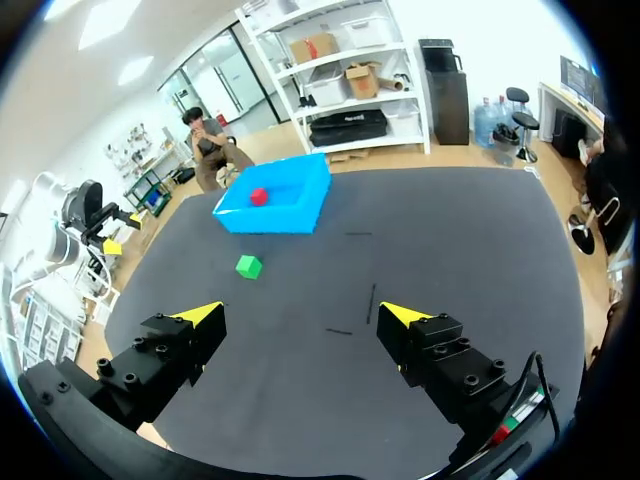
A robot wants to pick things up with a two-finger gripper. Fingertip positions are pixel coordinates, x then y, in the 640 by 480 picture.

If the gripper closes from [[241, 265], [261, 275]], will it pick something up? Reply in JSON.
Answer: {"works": true}

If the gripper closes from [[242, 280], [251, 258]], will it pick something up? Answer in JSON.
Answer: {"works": true}

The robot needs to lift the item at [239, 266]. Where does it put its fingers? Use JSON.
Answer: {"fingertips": [[236, 274], [266, 257]]}

